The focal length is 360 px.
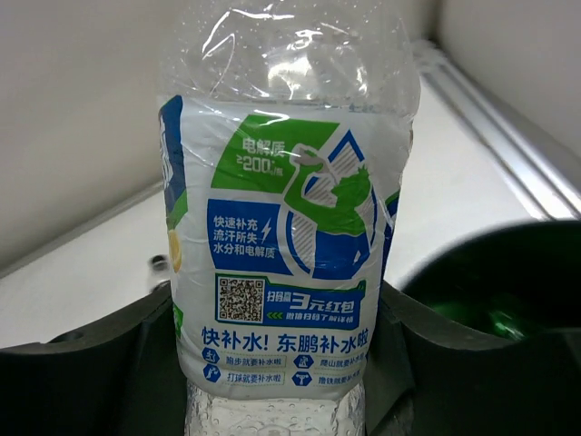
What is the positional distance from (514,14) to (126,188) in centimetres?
75.8

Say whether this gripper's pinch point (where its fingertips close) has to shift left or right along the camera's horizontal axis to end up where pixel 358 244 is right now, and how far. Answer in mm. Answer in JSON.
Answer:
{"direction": "right", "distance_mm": 20}

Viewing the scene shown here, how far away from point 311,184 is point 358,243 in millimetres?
17

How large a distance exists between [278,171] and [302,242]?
0.016 meters

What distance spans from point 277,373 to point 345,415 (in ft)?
0.079

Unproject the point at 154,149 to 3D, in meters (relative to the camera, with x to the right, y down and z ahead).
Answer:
(-0.278, -0.144, 0.724)

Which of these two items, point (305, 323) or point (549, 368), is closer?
point (549, 368)

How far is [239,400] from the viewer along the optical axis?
8.8 cm

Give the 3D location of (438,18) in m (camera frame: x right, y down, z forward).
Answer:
(0.267, -0.369, 0.649)

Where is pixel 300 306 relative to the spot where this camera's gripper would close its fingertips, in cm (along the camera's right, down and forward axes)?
(0.7, 0.0, -6.8)

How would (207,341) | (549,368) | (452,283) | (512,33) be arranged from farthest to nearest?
(512,33), (452,283), (207,341), (549,368)

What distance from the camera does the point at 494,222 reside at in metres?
0.466

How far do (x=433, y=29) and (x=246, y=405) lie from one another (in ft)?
2.509

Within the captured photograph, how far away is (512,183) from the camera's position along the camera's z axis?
481 mm

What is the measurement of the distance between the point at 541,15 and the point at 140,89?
591 millimetres

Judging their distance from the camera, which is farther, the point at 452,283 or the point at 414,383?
the point at 452,283

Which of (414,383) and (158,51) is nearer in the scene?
(414,383)

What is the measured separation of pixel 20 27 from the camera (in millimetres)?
494

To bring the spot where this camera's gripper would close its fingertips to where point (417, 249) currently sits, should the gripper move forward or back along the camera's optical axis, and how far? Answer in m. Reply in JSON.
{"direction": "forward", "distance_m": 0.339}

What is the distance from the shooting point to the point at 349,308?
8.4cm

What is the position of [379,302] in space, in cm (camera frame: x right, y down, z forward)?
(2.3, 2.2, 9.5)

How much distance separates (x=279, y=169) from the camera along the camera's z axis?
0.242ft

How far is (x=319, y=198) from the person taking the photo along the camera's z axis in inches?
2.97

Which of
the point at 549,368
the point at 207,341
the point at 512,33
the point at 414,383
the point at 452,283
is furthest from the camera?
the point at 512,33

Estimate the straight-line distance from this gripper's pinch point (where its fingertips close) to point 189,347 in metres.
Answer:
0.067

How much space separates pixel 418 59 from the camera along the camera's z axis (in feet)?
2.129

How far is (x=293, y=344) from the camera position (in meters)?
0.084
